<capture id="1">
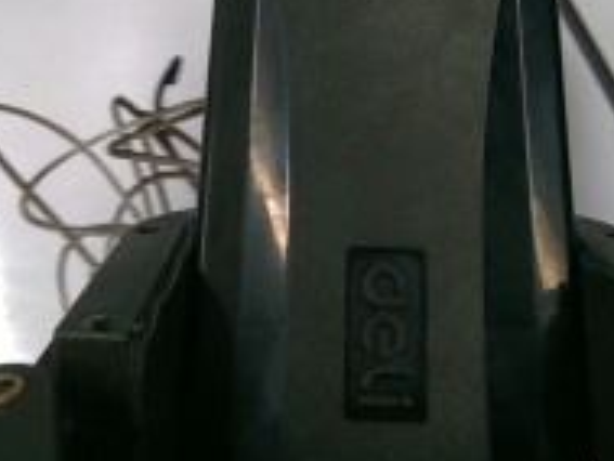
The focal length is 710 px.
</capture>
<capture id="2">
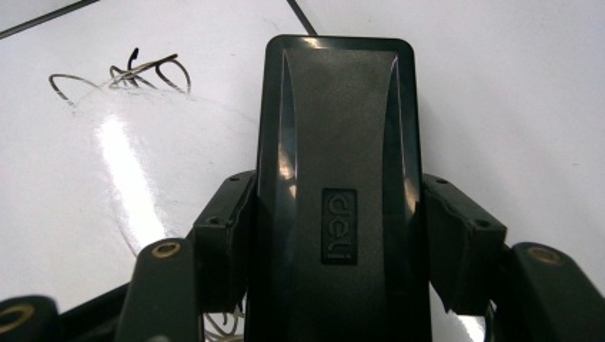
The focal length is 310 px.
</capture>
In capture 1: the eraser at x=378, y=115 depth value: 83 millimeters
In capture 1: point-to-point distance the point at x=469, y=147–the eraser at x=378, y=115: 11 millimeters
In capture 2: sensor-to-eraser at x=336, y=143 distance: 83 millimeters
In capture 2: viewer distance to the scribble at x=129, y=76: 132 millimeters
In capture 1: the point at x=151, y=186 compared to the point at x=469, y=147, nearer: The point at x=469, y=147
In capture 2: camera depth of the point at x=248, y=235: 77 millimeters
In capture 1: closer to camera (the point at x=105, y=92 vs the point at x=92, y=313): The point at x=92, y=313
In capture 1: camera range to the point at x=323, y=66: 84 millimeters
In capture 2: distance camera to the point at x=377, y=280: 75 millimeters
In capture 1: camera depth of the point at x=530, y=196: 81 millimeters
